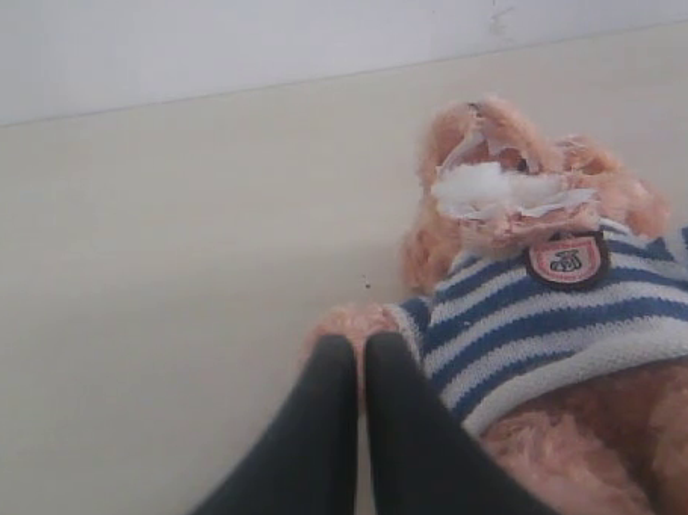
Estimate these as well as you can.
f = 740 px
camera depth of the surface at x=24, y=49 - 0.61 m
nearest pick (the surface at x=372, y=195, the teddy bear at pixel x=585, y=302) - the teddy bear at pixel x=585, y=302
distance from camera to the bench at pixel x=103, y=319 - 0.44 m
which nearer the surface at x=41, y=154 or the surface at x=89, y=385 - the surface at x=89, y=385
